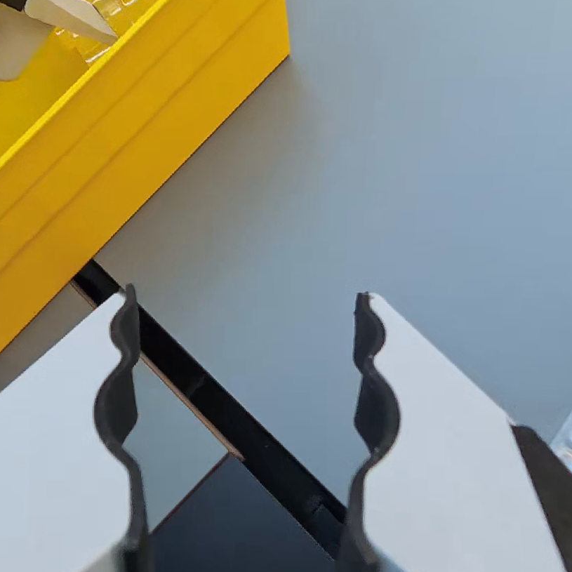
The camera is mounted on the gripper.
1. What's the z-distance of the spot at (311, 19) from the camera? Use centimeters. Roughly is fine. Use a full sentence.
The z-distance from the camera to the spot at (311, 19) is 39 cm.
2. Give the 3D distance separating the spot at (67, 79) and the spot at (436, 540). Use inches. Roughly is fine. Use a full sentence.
Taking depth into account, the spot at (67, 79) and the spot at (436, 540) are 17 in apart.
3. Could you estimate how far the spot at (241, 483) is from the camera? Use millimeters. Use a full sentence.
From where the picture was taken, the spot at (241, 483) is about 269 mm away.
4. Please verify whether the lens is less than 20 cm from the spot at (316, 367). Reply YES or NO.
NO
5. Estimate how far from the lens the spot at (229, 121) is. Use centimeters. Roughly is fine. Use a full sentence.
From where the picture was taken, the spot at (229, 121) is about 37 cm away.
